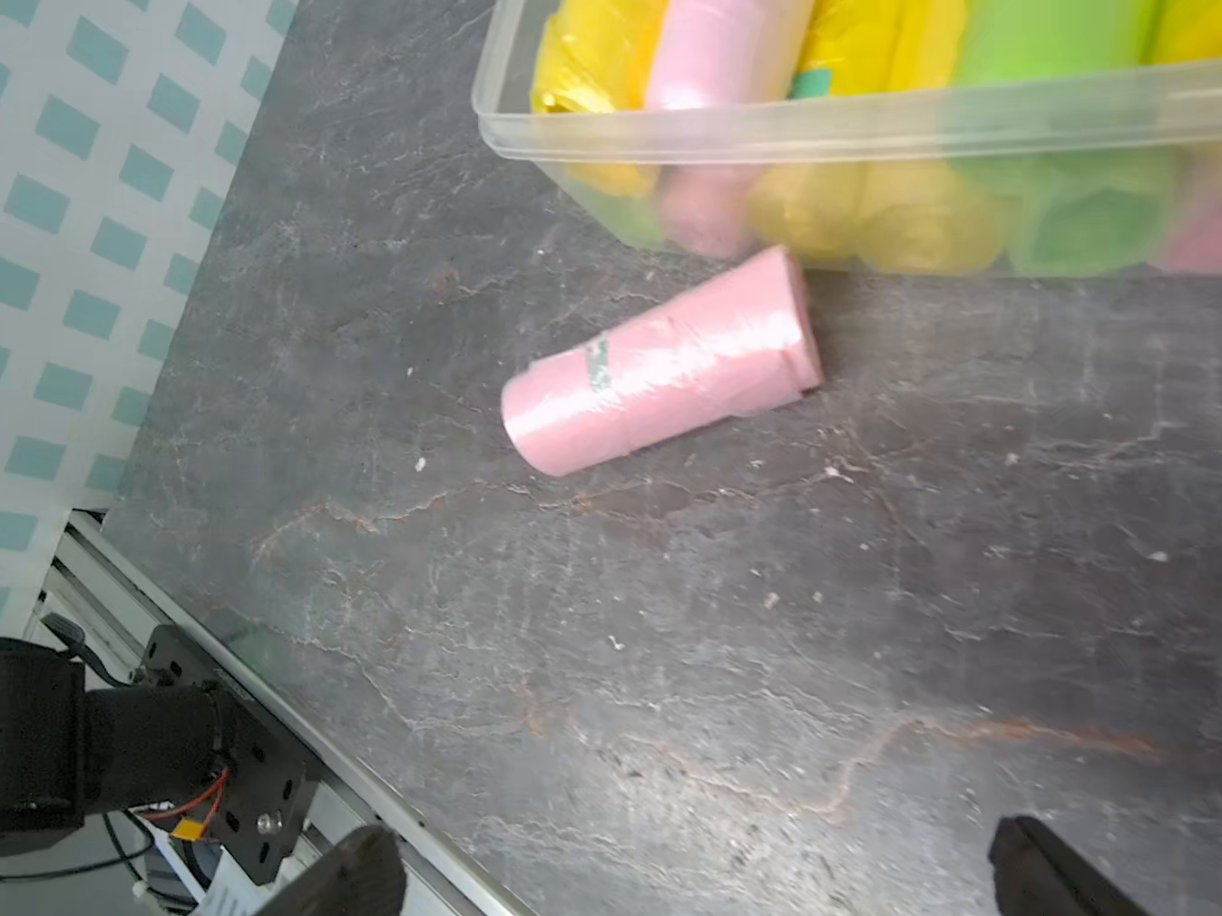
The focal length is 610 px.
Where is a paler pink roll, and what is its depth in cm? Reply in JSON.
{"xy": [718, 356], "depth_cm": 23.2}
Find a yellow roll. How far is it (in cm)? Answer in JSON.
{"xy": [591, 81], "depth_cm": 21.3}
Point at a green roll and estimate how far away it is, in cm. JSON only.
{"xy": [1093, 201], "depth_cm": 18.1}
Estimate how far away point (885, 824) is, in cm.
21.9
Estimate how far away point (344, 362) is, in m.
0.406
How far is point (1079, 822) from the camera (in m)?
0.195
